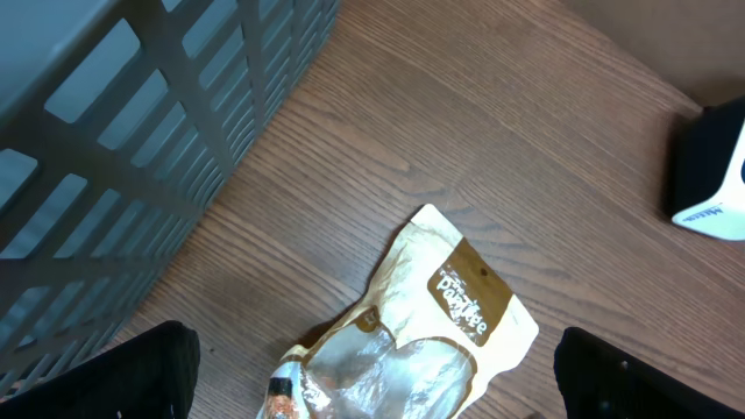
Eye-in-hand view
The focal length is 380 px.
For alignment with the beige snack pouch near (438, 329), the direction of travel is right.
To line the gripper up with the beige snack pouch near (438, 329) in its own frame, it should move 50 mm to the right and 141 mm down.
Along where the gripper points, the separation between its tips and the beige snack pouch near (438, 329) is 152 mm.
